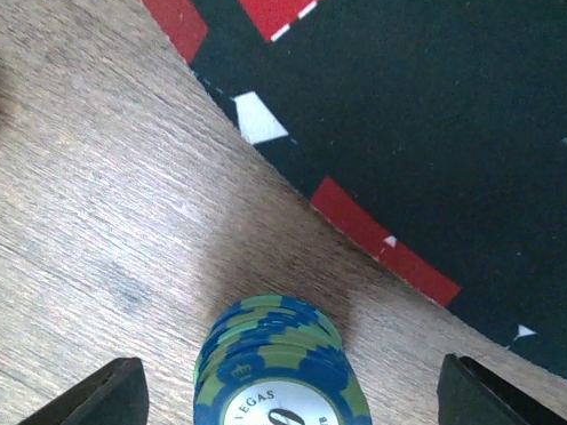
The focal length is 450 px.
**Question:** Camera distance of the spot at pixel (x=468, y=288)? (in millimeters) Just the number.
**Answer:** 111

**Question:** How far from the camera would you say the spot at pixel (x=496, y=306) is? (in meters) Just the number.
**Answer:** 0.111

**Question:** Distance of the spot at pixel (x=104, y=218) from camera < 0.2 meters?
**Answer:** yes

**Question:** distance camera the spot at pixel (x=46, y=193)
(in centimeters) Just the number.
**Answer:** 11.8

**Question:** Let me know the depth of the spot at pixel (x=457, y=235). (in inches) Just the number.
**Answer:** 4.2

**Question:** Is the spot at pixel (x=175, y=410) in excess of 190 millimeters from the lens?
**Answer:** no

